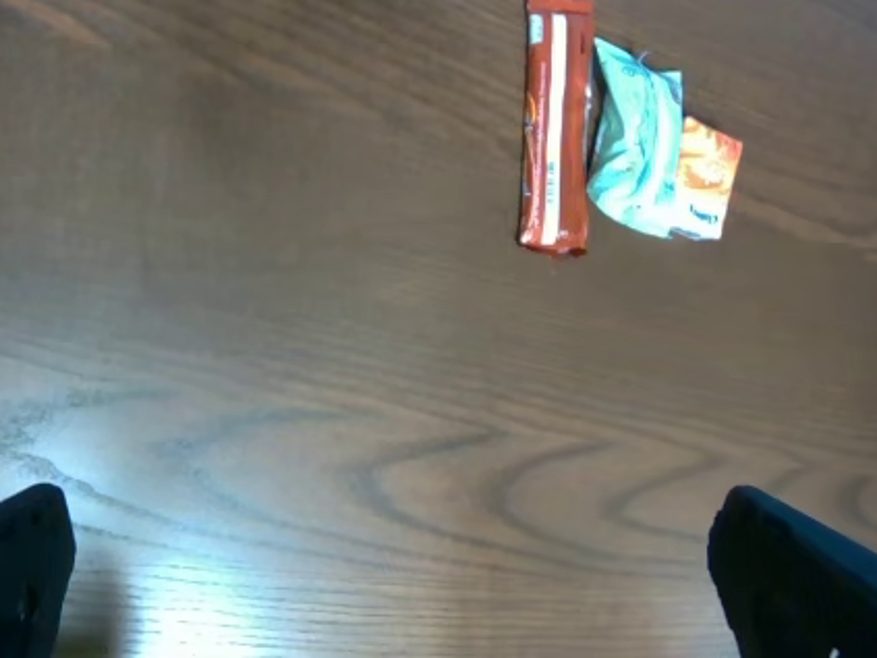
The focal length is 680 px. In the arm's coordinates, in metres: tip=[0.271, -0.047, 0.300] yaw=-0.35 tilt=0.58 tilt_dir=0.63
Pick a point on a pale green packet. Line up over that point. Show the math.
Pale green packet: at (637, 152)
Where the gripper would land: (199, 350)
Offset right in the image ~ 0.278 m
Offset up in the image ~ 0.129 m
Image right, in the arm's axes = (cos(yaw), sin(yaw)) = (cos(-0.35), sin(-0.35)) = (0.939, -0.343)
Image up, in the arm's axes = (-sin(yaw), cos(yaw)) = (0.343, 0.939)
Move = offset right * image right + offset up * image up = 0.278 * (0.939, -0.343) + 0.129 * (0.343, 0.939) = (0.305, 0.026) m
Target = tip + move = (0.271, -0.047) + (0.305, 0.026) = (0.576, -0.021) m
Distance to move = sqrt(0.305**2 + 0.026**2) = 0.306 m
Lined up to begin with (within 0.02 m)? 0.306 >= 0.02, so no
